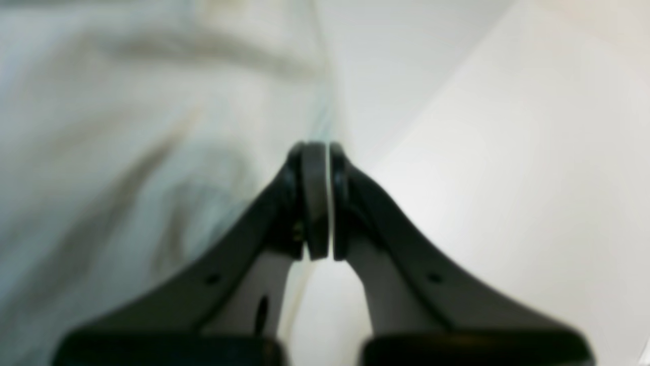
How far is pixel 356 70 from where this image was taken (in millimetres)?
191

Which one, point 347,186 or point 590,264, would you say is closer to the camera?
point 347,186

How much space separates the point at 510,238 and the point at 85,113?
29.5 cm

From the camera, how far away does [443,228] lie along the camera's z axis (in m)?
0.203

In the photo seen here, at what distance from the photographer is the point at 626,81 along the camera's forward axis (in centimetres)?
28.6

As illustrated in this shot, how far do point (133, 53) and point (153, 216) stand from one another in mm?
89

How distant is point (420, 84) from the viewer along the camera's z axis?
20.6cm

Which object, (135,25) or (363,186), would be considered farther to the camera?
(135,25)

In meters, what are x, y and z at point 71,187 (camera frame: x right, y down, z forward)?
(-0.128, 0.002, 0.138)

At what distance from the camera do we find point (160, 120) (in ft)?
0.500

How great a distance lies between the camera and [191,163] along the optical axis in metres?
0.156

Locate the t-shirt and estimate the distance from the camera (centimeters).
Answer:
(127,126), 14.7 centimeters

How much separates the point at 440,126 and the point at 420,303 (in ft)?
0.597

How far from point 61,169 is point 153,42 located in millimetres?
81

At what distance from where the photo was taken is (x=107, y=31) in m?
0.147

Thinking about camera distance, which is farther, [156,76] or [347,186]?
[156,76]

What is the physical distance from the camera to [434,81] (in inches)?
8.25

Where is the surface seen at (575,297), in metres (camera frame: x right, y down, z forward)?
(0.221, 0.101, 0.244)
